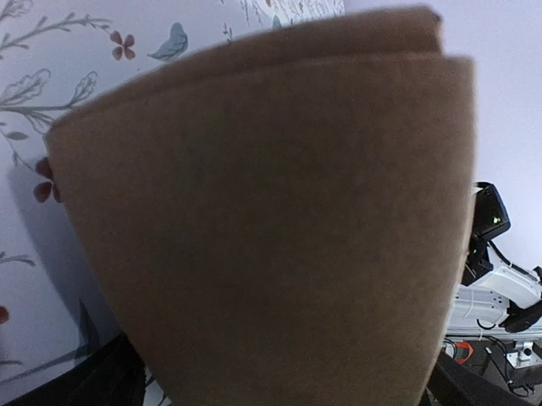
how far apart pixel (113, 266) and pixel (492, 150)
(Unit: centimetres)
Approximately 75.9cm.

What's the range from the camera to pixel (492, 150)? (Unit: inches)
Maybe 21.3in.

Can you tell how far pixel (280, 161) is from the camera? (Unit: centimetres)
It's about 4.3cm away.

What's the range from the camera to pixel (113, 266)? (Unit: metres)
It's roughly 0.066m from the lens.

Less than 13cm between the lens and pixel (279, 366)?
yep

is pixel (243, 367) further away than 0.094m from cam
nope

